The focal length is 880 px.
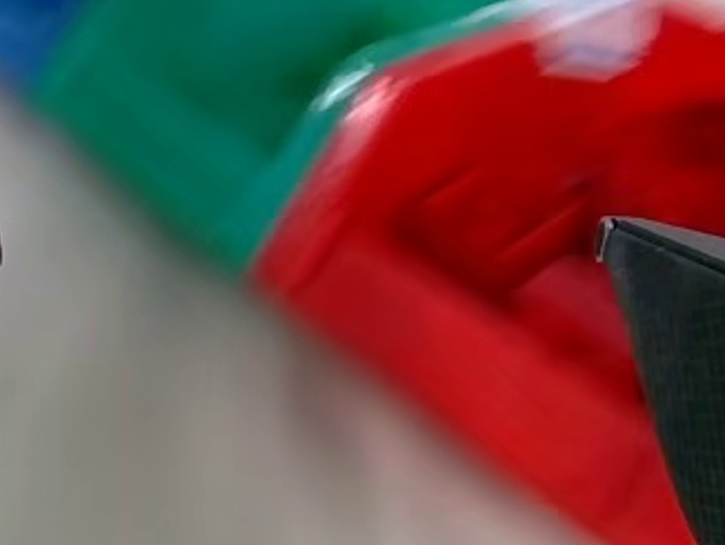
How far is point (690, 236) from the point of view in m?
0.095

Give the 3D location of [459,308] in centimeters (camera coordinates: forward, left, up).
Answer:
(20.9, -2.2, -0.8)

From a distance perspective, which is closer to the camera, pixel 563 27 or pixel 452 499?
pixel 452 499

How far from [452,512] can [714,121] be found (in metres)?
0.157

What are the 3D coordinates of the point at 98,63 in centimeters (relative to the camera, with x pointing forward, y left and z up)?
(27.3, 8.5, 6.8)

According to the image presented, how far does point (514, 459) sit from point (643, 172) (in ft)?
0.333

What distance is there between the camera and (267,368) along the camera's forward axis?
24.3 cm

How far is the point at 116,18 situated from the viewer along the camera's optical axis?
0.916 ft

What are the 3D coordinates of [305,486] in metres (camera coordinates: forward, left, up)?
(0.214, 0.014, -0.050)

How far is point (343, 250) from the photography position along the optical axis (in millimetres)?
224

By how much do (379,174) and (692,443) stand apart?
151mm

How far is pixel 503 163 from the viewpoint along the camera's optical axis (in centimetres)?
27.2

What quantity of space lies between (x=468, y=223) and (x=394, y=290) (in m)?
0.037

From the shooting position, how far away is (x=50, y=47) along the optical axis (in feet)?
0.922

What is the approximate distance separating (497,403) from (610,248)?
0.103 meters

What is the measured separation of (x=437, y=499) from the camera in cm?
21.7

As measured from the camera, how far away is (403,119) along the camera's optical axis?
0.748 ft

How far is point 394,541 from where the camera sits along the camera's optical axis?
207 mm

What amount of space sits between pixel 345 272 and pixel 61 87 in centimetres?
12.3
